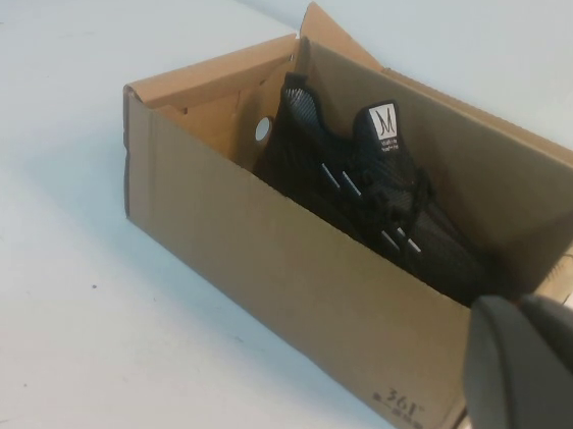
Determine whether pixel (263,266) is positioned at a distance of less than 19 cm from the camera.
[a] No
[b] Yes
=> a
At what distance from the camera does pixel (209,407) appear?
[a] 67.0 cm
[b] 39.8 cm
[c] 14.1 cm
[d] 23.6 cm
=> b
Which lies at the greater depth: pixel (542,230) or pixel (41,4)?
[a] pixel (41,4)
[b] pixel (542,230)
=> a
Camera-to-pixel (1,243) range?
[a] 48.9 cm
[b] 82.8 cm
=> a
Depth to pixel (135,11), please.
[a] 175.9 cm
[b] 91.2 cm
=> b
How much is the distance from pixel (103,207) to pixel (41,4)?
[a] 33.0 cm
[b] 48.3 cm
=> b
